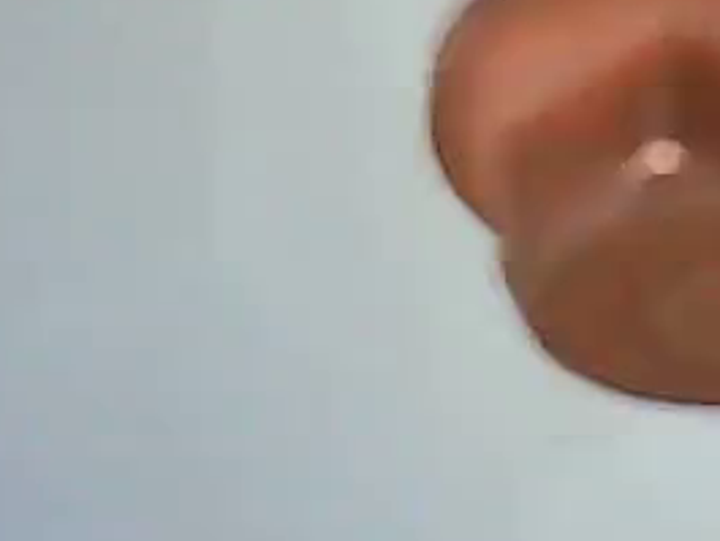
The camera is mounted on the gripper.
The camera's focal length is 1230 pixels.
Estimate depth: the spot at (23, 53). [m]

~0.246 meters

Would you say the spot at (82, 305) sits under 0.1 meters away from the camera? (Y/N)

N

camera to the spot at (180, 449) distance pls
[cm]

~26.7 centimeters

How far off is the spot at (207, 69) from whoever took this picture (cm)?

~24.8 centimeters

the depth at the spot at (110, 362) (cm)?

~26.2 centimeters

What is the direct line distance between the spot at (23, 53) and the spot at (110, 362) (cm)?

~6.7 centimeters

